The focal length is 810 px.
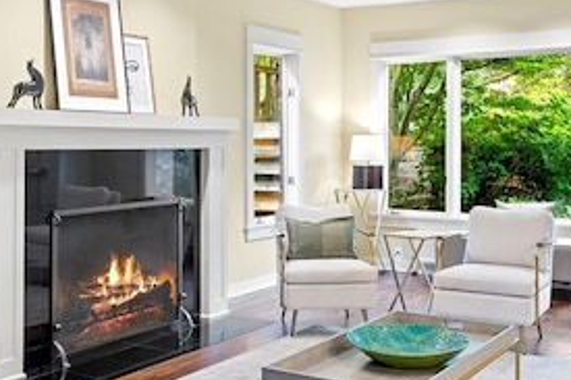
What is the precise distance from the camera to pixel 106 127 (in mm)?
4557

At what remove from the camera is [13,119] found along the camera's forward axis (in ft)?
13.0

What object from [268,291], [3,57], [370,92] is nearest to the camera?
[3,57]

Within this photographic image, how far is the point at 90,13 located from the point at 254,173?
7.14 ft

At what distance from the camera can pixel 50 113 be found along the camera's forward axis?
13.7 feet

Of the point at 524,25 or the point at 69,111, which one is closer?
the point at 69,111

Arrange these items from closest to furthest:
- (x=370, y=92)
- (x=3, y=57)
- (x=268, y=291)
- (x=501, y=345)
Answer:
(x=501, y=345), (x=3, y=57), (x=268, y=291), (x=370, y=92)

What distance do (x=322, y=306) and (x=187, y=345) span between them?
855mm

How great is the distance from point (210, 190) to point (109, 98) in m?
0.98

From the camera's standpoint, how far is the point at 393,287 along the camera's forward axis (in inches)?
264

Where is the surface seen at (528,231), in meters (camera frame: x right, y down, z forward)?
(1.54, 0.26, 5.20)

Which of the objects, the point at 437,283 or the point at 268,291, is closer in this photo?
the point at 437,283

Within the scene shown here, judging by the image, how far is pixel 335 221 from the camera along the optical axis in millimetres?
5372

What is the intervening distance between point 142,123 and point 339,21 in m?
3.41

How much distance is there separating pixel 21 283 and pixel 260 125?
9.57 ft

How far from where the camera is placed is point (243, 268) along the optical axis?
20.7 feet

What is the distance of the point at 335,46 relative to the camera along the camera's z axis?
7.60 m

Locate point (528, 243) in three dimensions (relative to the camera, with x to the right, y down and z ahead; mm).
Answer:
(1528, 334, 5165)

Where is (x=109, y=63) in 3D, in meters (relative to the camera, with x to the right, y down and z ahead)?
(-1.09, -0.78, 4.91)

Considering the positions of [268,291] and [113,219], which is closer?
[113,219]

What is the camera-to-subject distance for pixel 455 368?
9.65 ft

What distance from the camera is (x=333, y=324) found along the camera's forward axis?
17.2ft

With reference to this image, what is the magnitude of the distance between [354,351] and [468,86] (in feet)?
14.6
